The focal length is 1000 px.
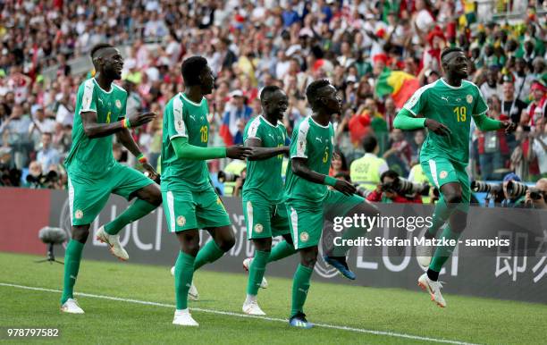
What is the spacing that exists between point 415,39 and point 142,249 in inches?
280

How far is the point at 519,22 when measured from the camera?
20.0 m

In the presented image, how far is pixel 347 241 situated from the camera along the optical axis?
11102 millimetres

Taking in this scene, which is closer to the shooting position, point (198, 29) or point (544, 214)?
point (544, 214)

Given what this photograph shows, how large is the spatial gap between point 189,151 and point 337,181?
1.40 m

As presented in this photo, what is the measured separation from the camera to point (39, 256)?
62.9 ft

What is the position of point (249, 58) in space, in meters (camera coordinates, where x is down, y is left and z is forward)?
(-2.67, 0.56, 23.55)

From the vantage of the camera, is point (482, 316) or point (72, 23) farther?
point (72, 23)

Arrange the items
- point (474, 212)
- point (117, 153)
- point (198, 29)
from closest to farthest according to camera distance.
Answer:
1. point (474, 212)
2. point (117, 153)
3. point (198, 29)

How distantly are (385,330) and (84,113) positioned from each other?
12.4 ft

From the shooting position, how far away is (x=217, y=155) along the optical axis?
29.8 feet

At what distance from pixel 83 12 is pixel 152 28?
12.7 feet

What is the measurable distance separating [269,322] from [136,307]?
1767 millimetres

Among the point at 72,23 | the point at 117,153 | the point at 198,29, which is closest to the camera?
the point at 117,153

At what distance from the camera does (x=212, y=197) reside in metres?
9.90

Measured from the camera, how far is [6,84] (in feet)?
92.8

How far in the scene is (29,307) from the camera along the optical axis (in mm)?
10812

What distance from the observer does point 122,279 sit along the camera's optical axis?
585 inches

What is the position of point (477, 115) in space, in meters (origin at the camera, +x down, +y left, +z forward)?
(-0.63, -2.25, 11.08)

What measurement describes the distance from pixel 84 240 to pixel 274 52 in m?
13.5

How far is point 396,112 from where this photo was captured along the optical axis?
17891 millimetres

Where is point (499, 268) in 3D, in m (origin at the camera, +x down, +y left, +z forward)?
(1.30, -3.04, 13.54)

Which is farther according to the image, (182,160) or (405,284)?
(405,284)
